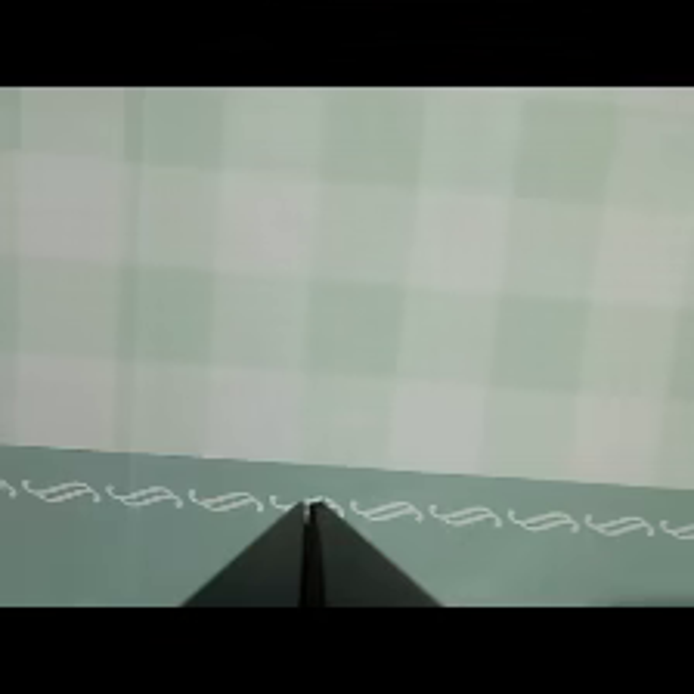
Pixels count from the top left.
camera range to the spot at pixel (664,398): 0.325 m
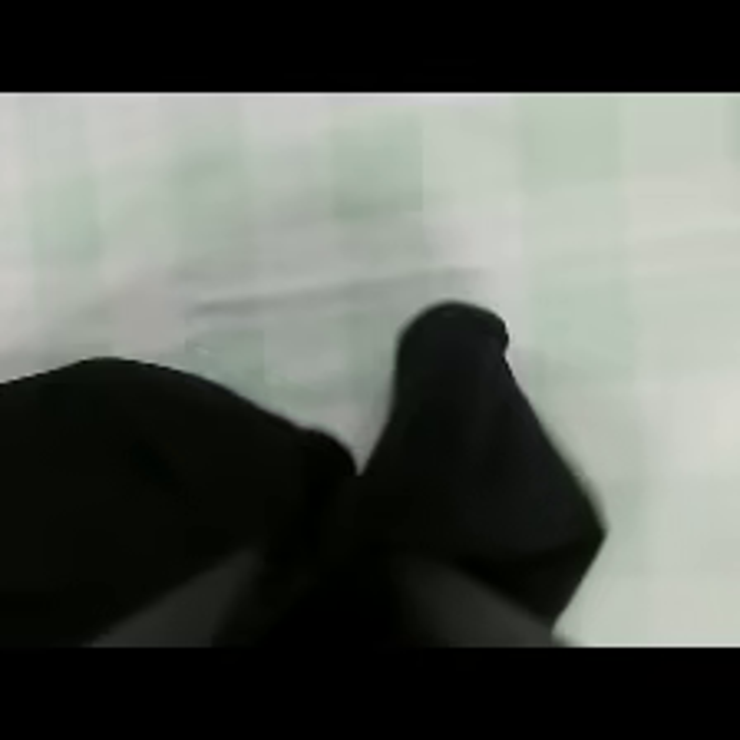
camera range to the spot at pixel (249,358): 0.361 m
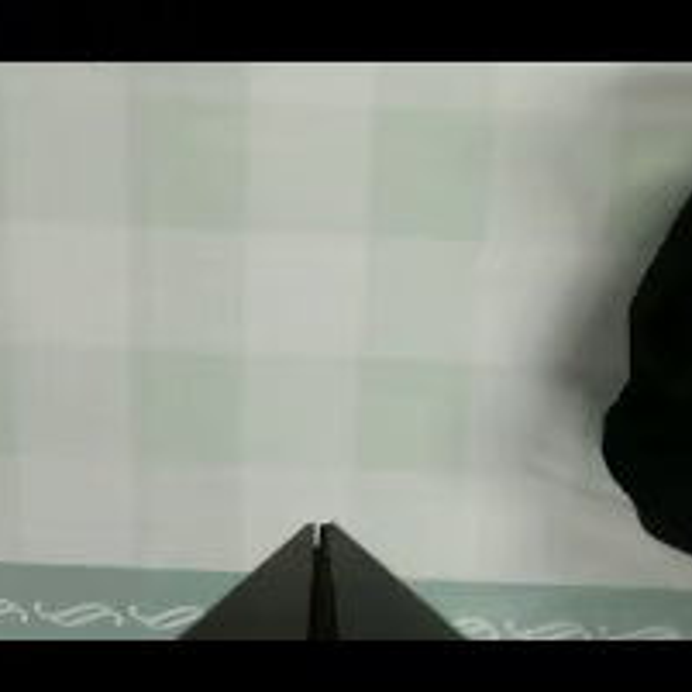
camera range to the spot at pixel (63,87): 0.262 m
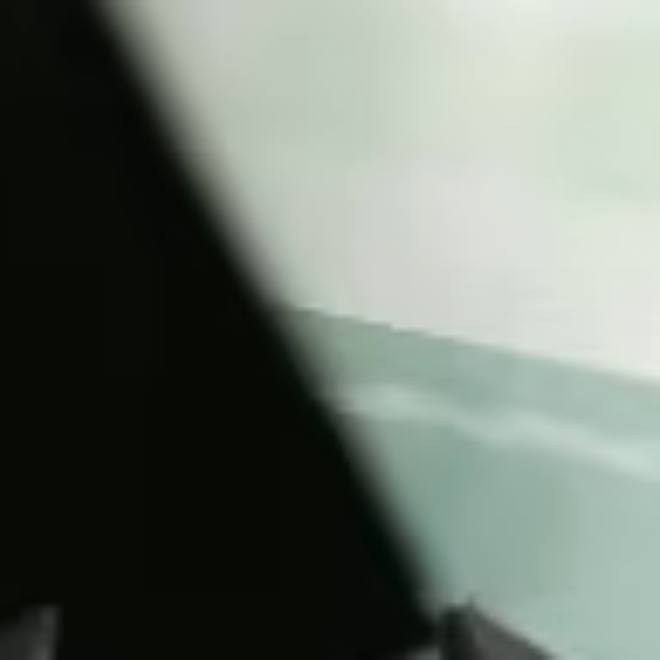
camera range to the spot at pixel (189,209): 0.410 m
